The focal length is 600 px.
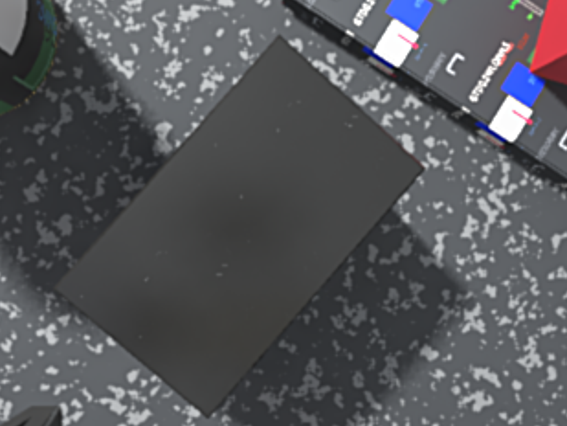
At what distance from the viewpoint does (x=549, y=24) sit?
222 mm

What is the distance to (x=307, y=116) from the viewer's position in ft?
0.537

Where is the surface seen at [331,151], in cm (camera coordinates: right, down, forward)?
(1.3, -1.7, 16.4)

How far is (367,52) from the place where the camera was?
0.755 ft

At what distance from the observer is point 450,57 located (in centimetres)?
22.6

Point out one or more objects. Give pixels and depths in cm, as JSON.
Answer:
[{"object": "book", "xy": [479, 21], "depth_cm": 22.7}]

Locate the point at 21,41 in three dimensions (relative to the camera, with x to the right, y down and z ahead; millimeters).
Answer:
(-84, -55, 195)

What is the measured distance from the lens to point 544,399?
24.1cm

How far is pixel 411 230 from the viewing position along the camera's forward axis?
23.8 centimetres

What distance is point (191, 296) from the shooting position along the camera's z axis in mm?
161

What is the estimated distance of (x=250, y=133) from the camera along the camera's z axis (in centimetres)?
16.2

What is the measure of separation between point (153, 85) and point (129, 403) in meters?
0.123
